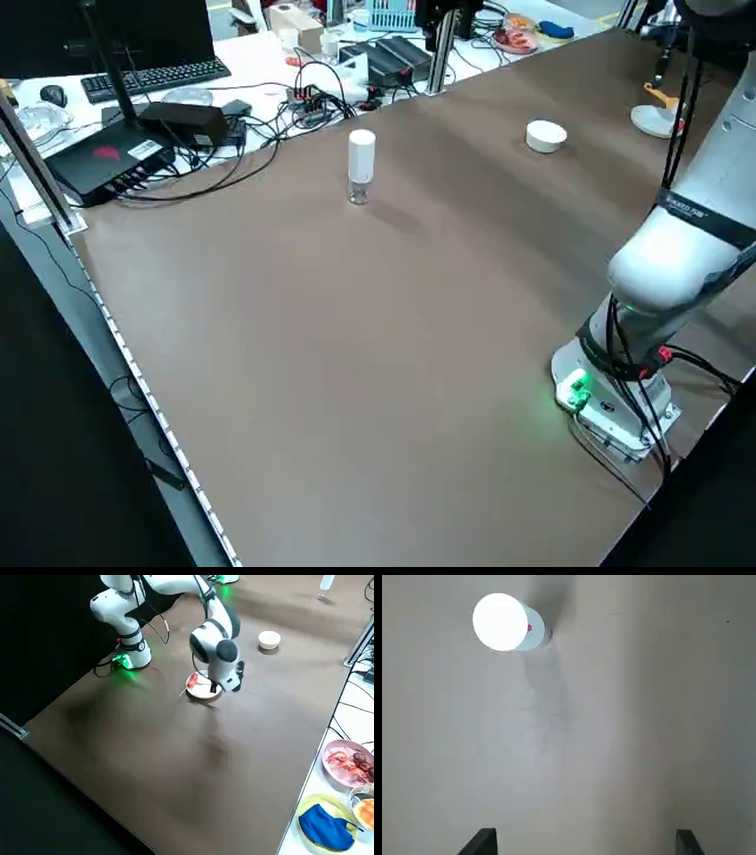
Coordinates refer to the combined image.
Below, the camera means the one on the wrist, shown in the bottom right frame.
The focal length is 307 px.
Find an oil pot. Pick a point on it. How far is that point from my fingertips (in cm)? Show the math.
Where the fingertips would meet: at (588, 834), depth ~ 15.6 cm
Oil pot: at (502, 622), depth ~ 32.7 cm
Forward = object depth - fingertip depth = 32.7 - 15.6 = 17.1 cm
Right of the fingertips ~ -10.2 cm
Down from the fingertips ~ -17.2 cm
Total distance = sqrt(forward**2 + right**2 + down**2) = sqrt(17.1**2 + (-10.2)**2 + (-17.2)**2) = 26.3 cm
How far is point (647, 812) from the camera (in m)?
0.593
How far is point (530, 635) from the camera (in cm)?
35.3
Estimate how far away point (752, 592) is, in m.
0.490
